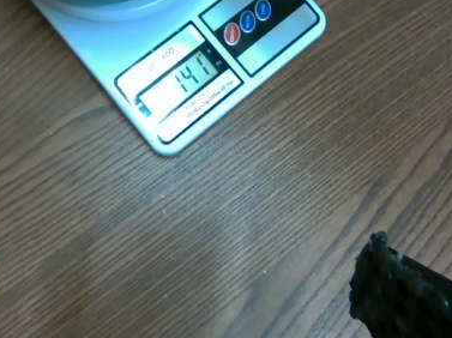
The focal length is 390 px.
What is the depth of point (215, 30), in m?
0.263
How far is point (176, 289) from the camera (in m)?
0.242
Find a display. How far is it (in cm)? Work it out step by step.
Position in the image: (193, 73)
Edges: (148, 108), (207, 61)
Apparent span = sqrt((207 - 148)^2 + (108 - 61)^2) = 75 px
Actual span: about 5.0 cm
Distance = focal length * actual span / apparent span = 390 * 5.0 / 75 = 26.0 cm
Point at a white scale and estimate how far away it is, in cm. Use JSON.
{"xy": [180, 48], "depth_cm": 26.0}
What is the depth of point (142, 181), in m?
0.258
